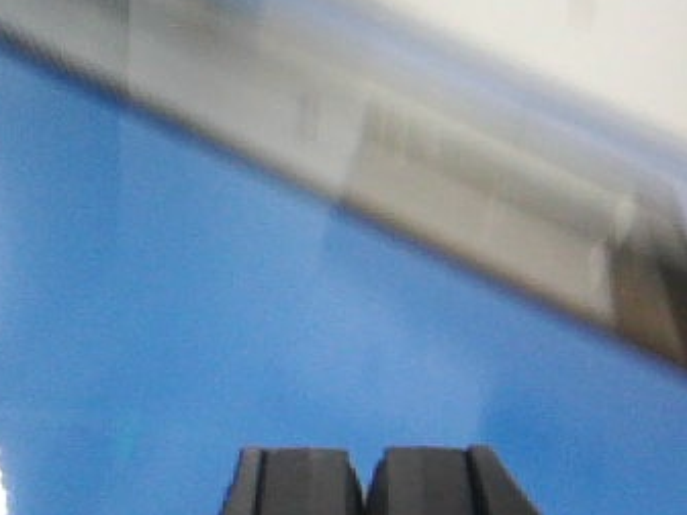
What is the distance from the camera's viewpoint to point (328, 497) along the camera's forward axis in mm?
103

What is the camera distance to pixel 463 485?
0.106 meters

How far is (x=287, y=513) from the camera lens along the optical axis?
0.101 m

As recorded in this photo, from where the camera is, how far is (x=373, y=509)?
0.103 meters
